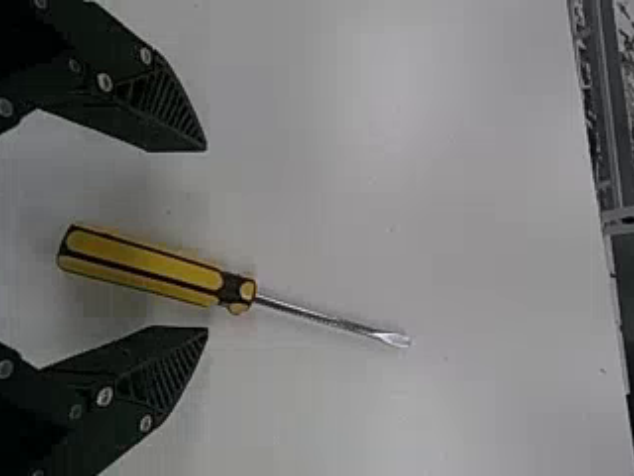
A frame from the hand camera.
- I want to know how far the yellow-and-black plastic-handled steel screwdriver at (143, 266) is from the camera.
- ~17.8 cm
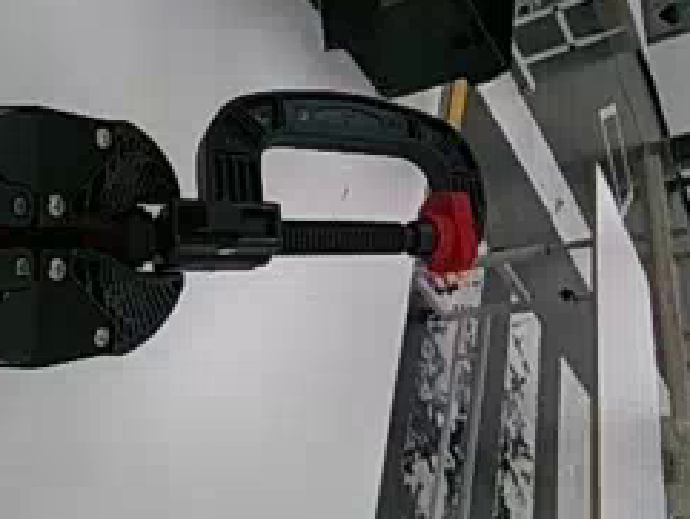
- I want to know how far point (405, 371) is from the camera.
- ~210.3 cm
